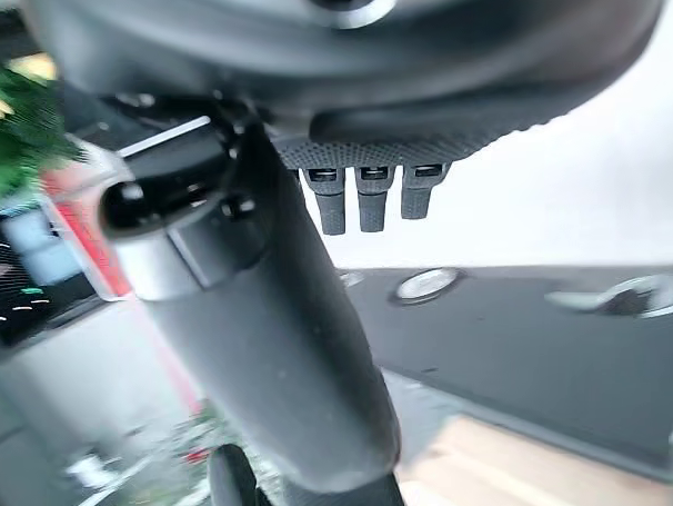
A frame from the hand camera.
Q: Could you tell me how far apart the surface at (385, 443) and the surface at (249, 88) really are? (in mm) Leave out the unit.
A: 83
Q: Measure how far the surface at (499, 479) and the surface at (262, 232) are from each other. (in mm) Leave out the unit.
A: 459
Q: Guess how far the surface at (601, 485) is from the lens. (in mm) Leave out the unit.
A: 320
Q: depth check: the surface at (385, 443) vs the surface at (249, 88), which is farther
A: surface at (385, 443)
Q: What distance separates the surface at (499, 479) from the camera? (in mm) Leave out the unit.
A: 375
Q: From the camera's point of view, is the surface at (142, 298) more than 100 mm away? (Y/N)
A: N
